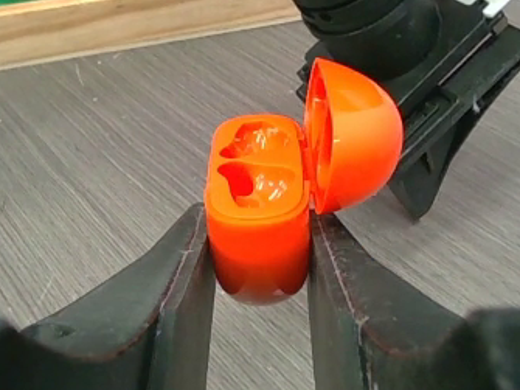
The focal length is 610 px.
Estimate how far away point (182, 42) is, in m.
0.552
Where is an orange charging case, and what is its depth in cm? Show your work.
Position in the image: (275, 170)
Opposite edges: (214, 262), (365, 78)
Span in pixels = sqrt((365 - 214)**2 + (262 - 78)**2) = 238 px
Real span ~ 4.6 cm
Distance from the camera = focal length * real span / span in pixels = 610 * 4.6 / 238 = 11.8 cm
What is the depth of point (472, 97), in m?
0.294
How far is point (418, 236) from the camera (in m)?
0.369
